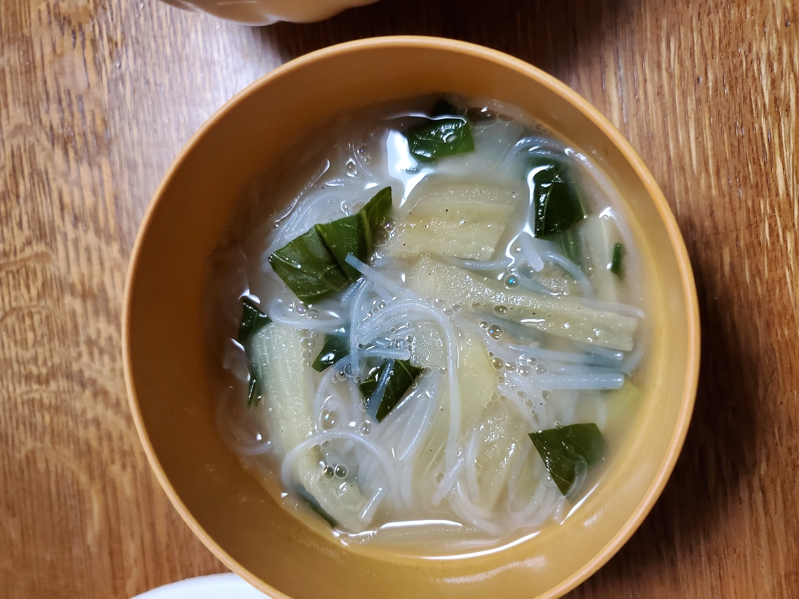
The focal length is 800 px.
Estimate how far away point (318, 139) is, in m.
0.168
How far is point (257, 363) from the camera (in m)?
0.169
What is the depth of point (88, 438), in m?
0.174
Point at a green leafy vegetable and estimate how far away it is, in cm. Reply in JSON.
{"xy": [330, 250], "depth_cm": 16.3}
